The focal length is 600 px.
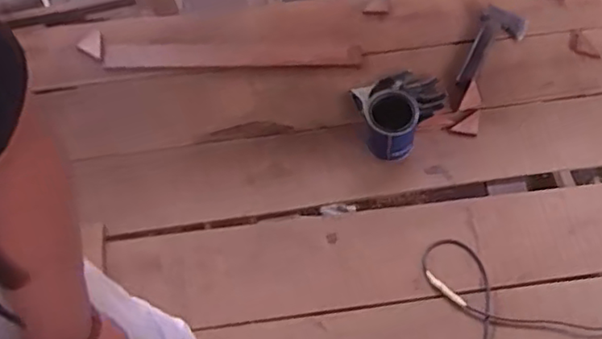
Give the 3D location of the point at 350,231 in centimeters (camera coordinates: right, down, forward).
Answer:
(10.6, 12.8, 125.4)

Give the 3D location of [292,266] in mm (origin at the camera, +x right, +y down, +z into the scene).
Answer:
(-13, 193, 1243)

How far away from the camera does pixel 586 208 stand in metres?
1.209

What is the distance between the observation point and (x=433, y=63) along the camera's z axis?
1.416 m

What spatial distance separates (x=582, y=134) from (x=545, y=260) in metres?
0.331

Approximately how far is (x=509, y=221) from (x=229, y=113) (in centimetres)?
67.0

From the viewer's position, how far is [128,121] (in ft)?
4.611

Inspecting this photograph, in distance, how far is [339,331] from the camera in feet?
3.838

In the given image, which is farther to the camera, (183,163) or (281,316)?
(183,163)

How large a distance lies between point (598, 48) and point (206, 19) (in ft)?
3.218

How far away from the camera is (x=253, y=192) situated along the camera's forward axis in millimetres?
1314

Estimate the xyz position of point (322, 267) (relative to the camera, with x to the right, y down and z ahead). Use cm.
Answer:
(4.7, 19.6, 123.2)

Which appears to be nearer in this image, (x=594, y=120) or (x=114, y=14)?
(x=594, y=120)

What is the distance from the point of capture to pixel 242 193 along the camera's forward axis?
1314 mm

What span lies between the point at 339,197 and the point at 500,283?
37.6 centimetres

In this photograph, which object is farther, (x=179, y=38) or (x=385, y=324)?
(x=179, y=38)

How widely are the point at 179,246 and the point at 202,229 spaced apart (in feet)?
0.182

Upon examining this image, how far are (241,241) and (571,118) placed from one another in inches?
31.37

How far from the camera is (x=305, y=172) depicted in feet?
4.344

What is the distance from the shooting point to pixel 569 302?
1139 millimetres

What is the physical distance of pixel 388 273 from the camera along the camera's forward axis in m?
1.209

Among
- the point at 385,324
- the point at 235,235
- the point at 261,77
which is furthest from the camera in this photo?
the point at 261,77

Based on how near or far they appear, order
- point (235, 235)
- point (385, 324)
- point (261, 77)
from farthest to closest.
point (261, 77) > point (235, 235) > point (385, 324)
